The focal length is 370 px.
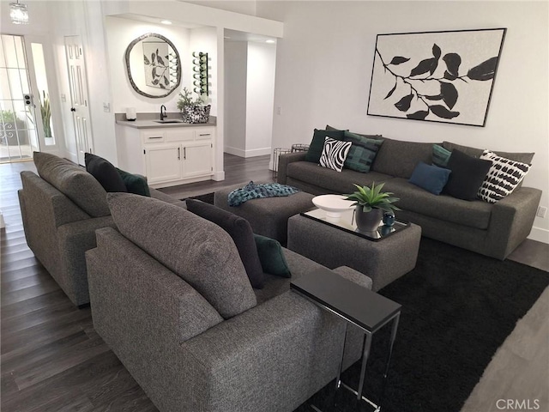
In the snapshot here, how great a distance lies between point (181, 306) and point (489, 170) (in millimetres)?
3286

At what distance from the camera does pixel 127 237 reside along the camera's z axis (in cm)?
171

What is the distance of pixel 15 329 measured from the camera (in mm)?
2176

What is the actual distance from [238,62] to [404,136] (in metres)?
3.81

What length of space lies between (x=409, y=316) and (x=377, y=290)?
1.01 ft

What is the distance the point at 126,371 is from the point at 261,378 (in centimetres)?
94

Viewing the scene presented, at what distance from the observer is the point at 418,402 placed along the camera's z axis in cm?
178

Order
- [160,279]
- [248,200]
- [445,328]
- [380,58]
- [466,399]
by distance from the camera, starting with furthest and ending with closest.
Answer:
[380,58] → [248,200] → [445,328] → [466,399] → [160,279]

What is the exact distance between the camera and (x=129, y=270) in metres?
1.55

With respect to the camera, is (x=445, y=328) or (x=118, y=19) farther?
(x=118, y=19)

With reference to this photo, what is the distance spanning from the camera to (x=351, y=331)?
1856 millimetres

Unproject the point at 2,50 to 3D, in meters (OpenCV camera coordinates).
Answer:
(-4.36, -2.49, 5.91)

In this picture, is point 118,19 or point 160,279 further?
point 118,19

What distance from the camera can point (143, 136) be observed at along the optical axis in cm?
471

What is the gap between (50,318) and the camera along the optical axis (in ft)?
7.46

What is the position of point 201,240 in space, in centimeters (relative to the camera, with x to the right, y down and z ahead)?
(-26, 12, 133)

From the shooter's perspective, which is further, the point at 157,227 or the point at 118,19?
the point at 118,19

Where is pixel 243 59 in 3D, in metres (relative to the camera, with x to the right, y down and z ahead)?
(-0.59, -2.75, 6.93)

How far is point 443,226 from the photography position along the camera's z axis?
11.8 ft

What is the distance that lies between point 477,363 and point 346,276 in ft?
3.25

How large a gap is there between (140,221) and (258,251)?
59 centimetres

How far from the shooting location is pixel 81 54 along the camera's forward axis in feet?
17.6

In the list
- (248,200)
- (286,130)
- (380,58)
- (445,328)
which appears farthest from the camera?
(286,130)
